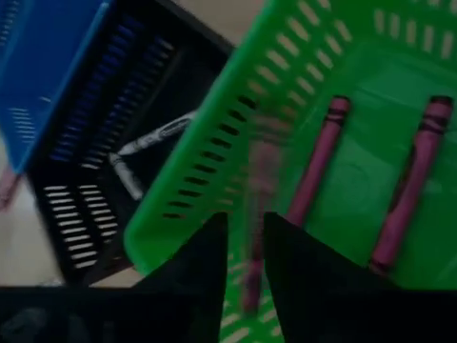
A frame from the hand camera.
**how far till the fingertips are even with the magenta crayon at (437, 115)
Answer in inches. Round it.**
1 inch

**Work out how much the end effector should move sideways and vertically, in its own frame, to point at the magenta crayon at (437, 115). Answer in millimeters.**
right by 74 millimeters, then up by 36 millimeters

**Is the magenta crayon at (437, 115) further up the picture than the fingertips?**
yes

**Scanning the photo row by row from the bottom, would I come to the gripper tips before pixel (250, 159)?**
yes

